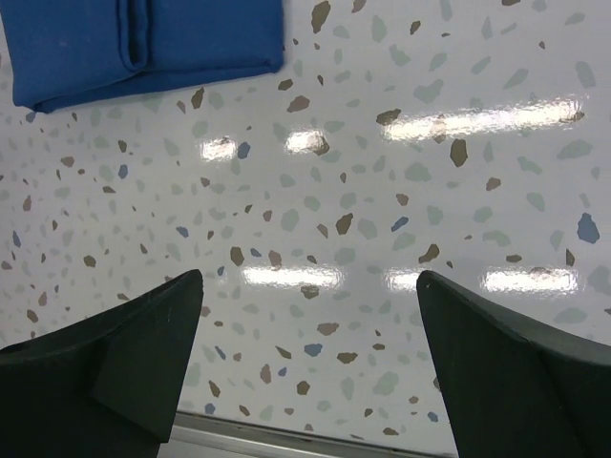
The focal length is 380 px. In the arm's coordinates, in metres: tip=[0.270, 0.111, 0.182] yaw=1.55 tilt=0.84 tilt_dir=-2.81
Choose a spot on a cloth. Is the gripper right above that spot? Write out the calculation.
Cloth: at (79, 52)
Spot straight below the gripper: (384, 236)
Error right in the picture ~ -0.253 m
Error up in the picture ~ 0.156 m
Picture right, in the arm's axes = (cos(yaw), sin(yaw)) = (cos(1.55), sin(1.55)) = (0.021, 1.000)
Picture up, in the arm's axes = (-sin(yaw), cos(yaw)) = (-1.000, 0.021)
Move = error right * picture right + error up * picture up = -0.253 * (0.021, 1.000) + 0.156 * (-1.000, 0.021) = (-0.161, -0.250) m
Target = tip + move = (0.270, 0.111) + (-0.161, -0.250) = (0.109, -0.139) m
Length of the move = sqrt((-0.161)**2 + (-0.250)**2) = 0.297 m
Lined up (within 0.02 m)? 0.297 >= 0.02, so no
